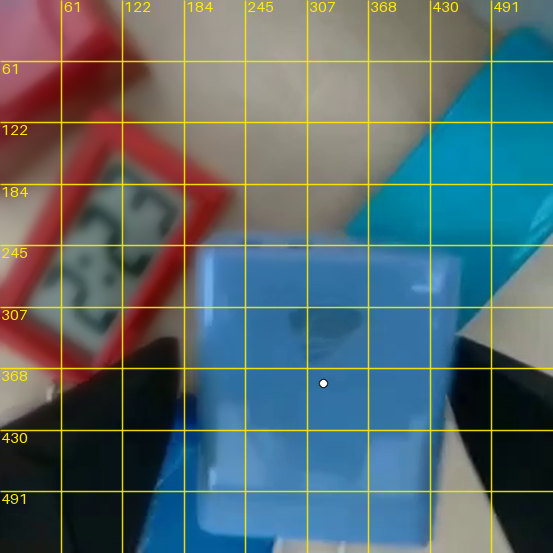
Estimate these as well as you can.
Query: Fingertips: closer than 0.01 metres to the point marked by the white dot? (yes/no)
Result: No
